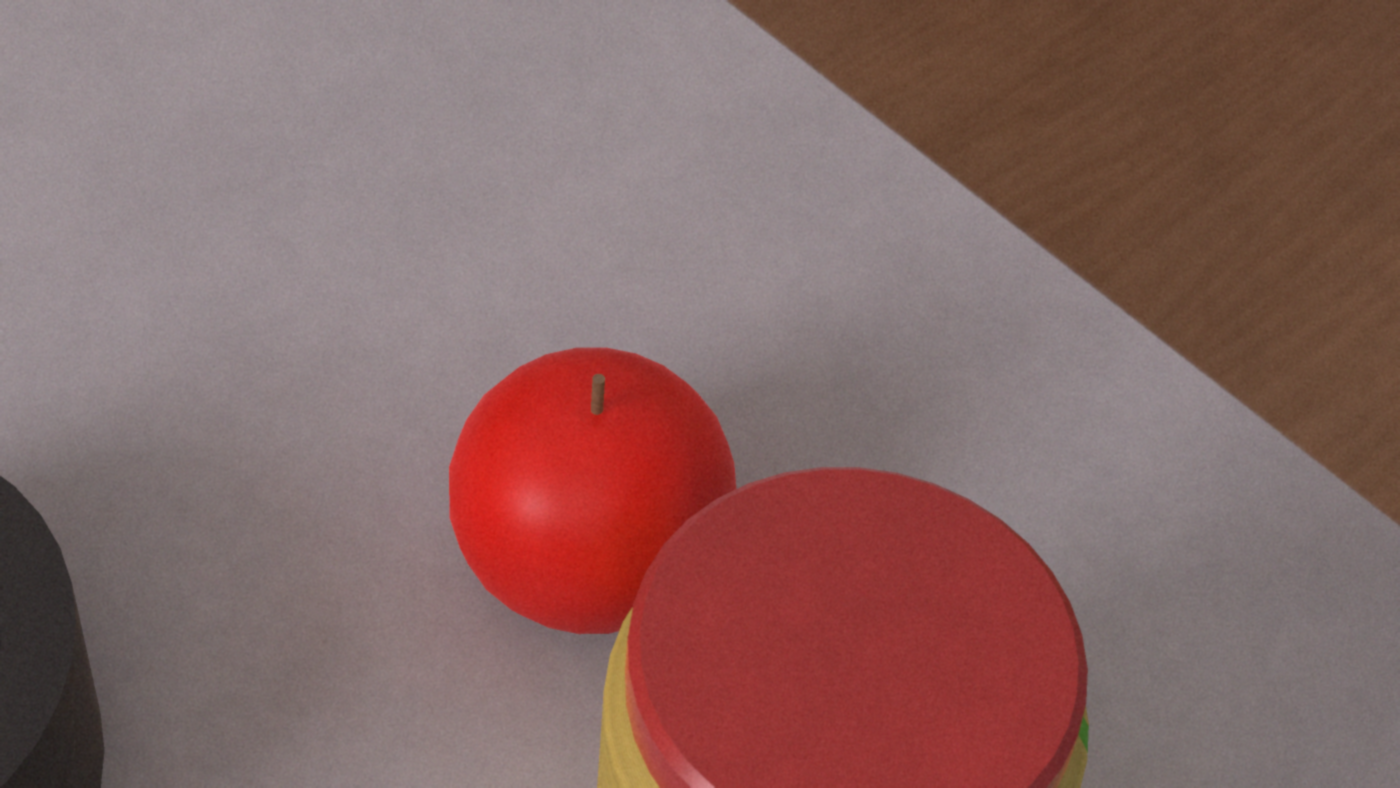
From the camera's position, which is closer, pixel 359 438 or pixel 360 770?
pixel 360 770

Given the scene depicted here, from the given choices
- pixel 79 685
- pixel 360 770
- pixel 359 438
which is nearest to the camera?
pixel 79 685

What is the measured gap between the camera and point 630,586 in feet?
1.743

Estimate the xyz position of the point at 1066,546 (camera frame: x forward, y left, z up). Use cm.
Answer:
(58.6, -8.1, -3.4)

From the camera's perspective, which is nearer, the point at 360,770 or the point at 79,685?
the point at 79,685

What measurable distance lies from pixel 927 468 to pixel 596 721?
0.100 metres

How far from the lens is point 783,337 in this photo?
61.8 centimetres

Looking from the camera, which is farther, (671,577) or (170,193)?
(170,193)

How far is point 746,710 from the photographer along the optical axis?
443 mm

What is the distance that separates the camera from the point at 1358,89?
1825 mm

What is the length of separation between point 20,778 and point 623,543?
12.4 cm

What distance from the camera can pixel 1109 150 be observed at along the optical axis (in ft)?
5.819

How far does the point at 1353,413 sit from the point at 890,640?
4.109 feet

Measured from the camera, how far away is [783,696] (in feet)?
1.461

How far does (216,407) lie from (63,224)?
0.067 metres

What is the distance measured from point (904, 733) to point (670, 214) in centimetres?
22.4

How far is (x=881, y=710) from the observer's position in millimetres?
445

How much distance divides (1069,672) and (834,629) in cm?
4.1

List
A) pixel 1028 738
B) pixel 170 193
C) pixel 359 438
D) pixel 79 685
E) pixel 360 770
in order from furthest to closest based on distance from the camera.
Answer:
pixel 170 193
pixel 359 438
pixel 360 770
pixel 79 685
pixel 1028 738

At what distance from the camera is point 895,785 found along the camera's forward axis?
0.436 metres

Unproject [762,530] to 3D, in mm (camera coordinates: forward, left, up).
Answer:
(466, -11, -24)

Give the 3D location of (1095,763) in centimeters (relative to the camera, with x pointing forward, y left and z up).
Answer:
(55.3, -8.3, -7.7)

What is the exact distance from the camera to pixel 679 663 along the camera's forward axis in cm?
44.8
